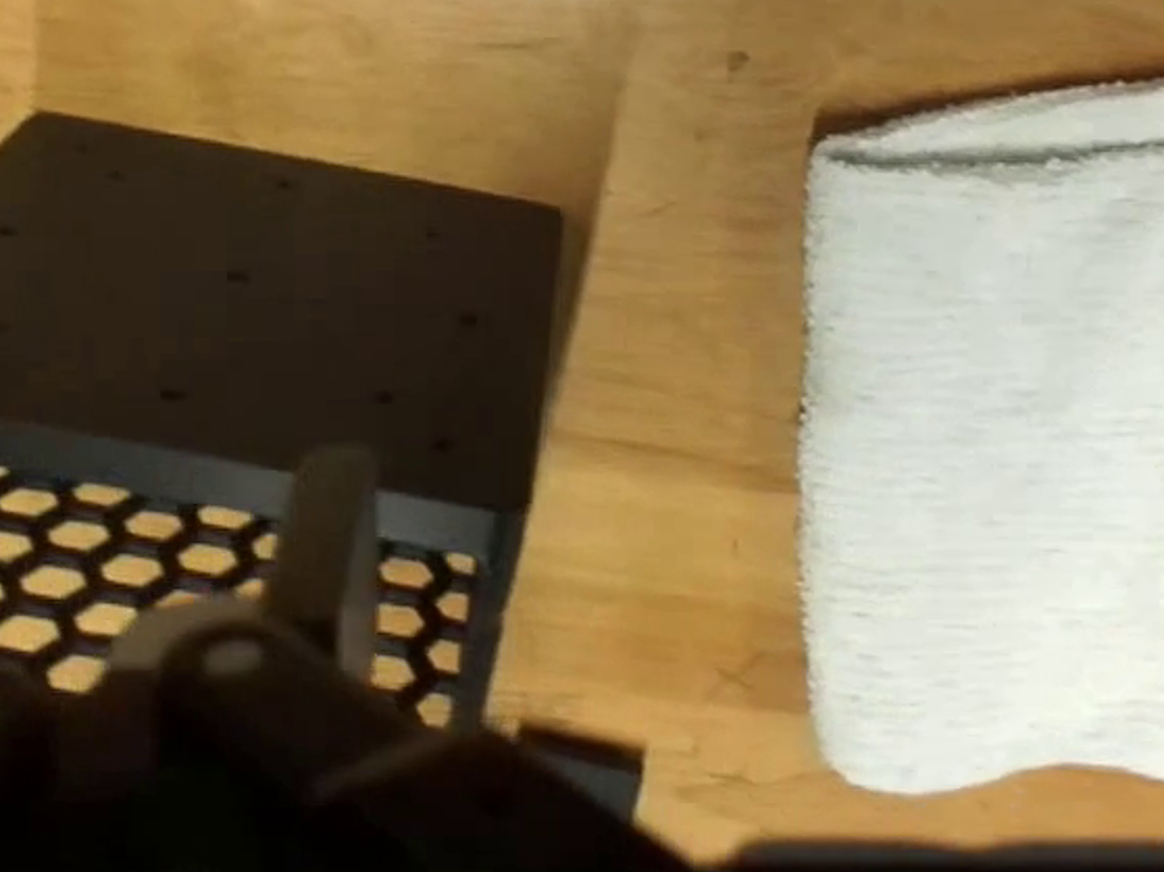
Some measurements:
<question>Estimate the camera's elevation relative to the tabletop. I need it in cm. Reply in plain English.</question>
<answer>The camera is at 35.2 centimeters.</answer>
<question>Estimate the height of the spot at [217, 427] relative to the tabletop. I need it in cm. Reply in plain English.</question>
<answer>It's 12.5 centimeters up.</answer>
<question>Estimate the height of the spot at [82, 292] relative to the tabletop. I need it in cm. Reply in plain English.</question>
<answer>Its height is 8.7 centimeters.</answer>
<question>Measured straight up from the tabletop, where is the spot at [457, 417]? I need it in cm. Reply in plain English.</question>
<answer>It's 10.6 centimeters up.</answer>
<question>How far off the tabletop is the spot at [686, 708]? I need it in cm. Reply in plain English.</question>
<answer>It's 0.0 centimeters up.</answer>
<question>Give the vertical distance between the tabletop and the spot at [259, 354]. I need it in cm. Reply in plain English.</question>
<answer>It's 9.8 centimeters up.</answer>
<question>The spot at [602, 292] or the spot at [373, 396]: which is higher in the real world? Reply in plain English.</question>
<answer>It's the spot at [373, 396].</answer>
